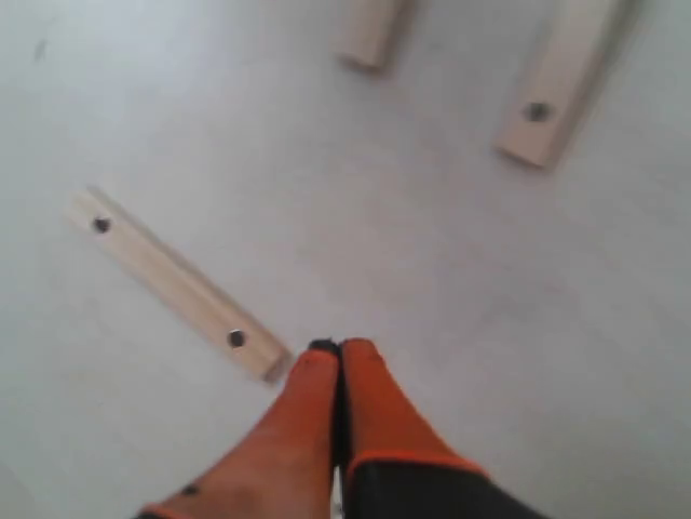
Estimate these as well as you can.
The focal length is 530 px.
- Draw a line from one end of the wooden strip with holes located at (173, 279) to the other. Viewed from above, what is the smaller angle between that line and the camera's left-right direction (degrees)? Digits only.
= 37
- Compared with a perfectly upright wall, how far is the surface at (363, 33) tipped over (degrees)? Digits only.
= 90
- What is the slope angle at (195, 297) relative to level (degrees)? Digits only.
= 2
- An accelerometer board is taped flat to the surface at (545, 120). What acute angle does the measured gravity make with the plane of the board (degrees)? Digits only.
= 67
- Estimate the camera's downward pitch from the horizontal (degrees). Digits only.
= 80
